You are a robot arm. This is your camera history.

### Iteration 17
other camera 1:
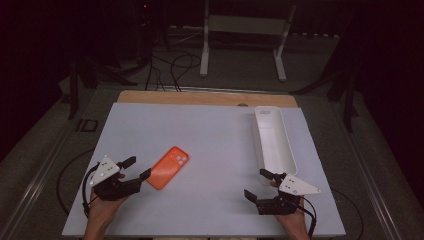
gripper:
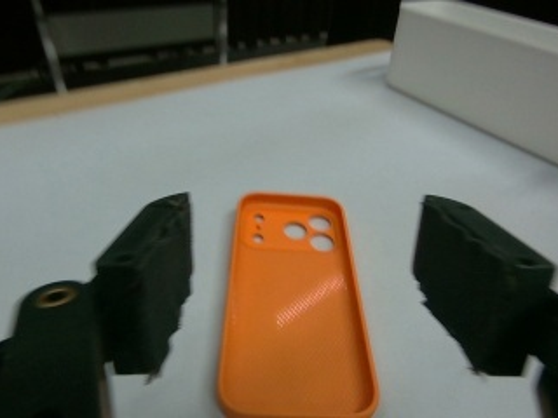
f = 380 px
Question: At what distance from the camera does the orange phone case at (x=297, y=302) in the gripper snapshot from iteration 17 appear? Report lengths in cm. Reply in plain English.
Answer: Measured from the camera, the orange phone case at (x=297, y=302) in the gripper snapshot from iteration 17 is 22.0 cm away.

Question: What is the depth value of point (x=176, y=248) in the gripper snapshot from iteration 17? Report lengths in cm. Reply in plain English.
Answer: Point (x=176, y=248) in the gripper snapshot from iteration 17 is at a depth of 8.5 cm.


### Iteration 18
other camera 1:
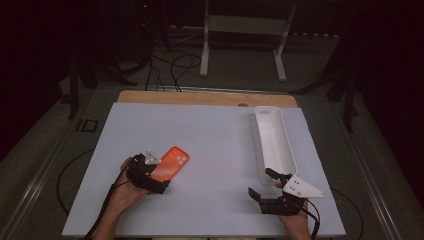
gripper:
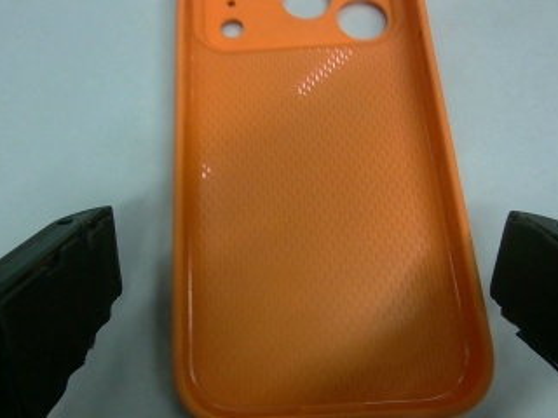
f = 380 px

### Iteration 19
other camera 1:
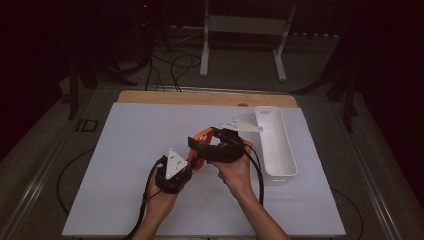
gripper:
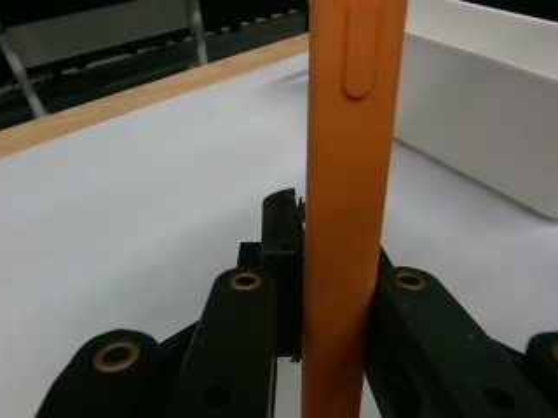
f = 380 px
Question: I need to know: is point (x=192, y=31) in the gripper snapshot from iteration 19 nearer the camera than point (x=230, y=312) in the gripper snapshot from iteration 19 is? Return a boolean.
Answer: false

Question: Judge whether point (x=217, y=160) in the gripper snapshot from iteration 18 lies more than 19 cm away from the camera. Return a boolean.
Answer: false

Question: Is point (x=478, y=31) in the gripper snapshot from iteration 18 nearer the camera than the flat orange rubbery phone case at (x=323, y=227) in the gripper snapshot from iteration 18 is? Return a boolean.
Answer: false

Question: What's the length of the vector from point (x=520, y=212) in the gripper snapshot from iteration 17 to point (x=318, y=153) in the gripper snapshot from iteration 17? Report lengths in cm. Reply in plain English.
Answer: The segment joining point (x=520, y=212) in the gripper snapshot from iteration 17 and point (x=318, y=153) in the gripper snapshot from iteration 17 has a length of 17.4 cm.

